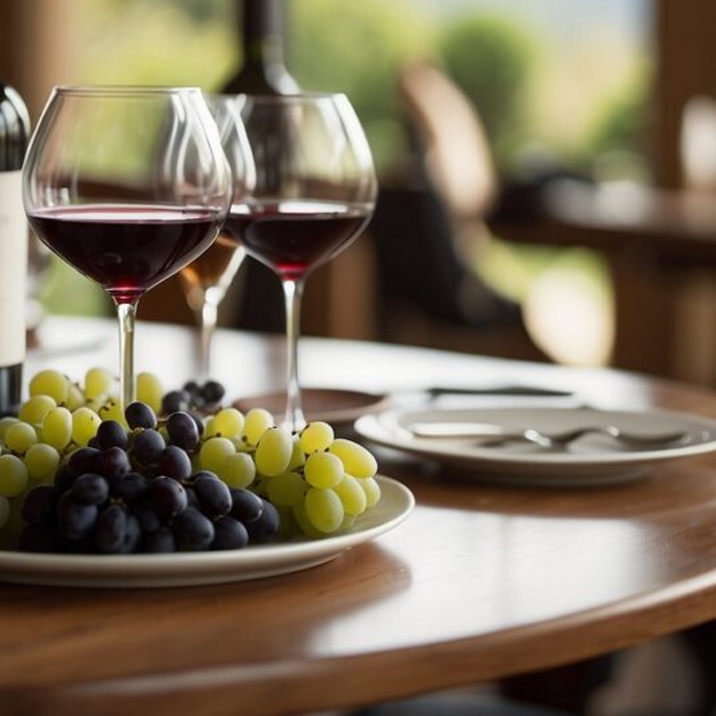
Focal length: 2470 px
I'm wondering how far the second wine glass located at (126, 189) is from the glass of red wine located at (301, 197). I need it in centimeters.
16 centimeters
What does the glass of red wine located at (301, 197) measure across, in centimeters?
8 centimeters
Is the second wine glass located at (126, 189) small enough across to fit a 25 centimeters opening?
Yes
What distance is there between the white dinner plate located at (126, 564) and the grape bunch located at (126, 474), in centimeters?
5 centimeters
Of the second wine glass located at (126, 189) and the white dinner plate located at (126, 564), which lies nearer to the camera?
The white dinner plate
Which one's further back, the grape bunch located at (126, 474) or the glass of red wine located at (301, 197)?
The glass of red wine
